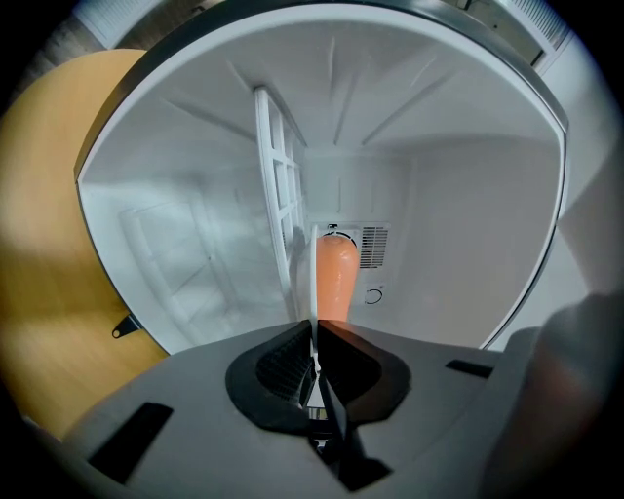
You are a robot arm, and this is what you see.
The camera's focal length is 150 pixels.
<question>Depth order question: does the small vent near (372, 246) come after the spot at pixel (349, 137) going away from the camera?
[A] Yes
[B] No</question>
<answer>[A] Yes</answer>
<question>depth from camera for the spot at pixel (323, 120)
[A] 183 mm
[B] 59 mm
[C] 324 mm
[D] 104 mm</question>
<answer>[D] 104 mm</answer>
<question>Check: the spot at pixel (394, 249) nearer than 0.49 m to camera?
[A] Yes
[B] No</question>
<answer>[A] Yes</answer>
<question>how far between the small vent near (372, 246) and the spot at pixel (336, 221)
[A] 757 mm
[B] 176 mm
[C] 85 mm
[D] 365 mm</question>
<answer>[C] 85 mm</answer>
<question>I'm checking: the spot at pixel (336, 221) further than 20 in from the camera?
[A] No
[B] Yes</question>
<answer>[A] No</answer>
